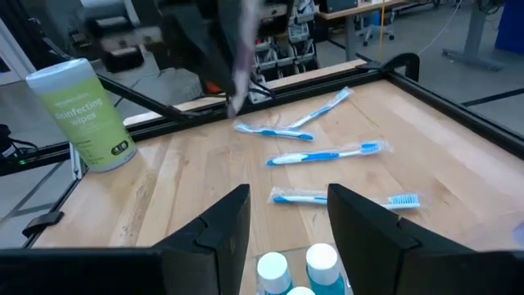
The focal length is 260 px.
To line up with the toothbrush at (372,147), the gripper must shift right.
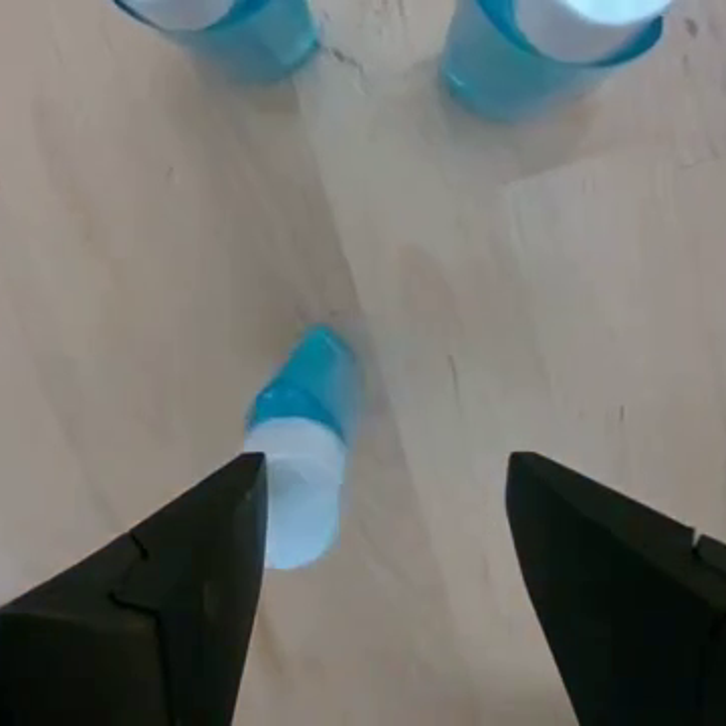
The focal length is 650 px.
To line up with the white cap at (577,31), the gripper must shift right.
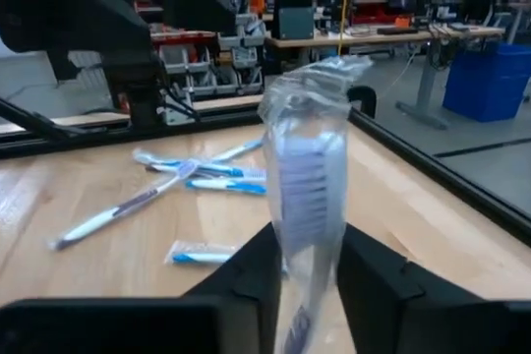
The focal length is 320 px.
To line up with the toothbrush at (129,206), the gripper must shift left.
